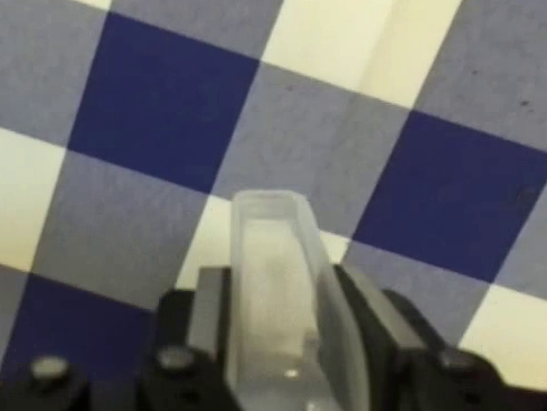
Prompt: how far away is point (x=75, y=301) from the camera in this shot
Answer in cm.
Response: Looks like 25.4 cm.

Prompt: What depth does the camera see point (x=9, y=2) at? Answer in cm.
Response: Somewhere near 22.2 cm.

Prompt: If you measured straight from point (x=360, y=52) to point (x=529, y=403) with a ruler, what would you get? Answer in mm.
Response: They're about 130 mm apart.

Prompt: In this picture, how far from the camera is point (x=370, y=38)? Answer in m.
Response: Estimated at 0.239 m.

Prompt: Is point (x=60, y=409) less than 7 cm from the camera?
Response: nope

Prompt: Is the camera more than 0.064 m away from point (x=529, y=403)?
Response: yep

